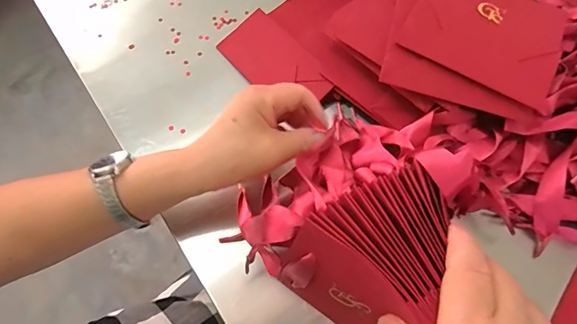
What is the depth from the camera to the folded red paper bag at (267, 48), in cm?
44.2
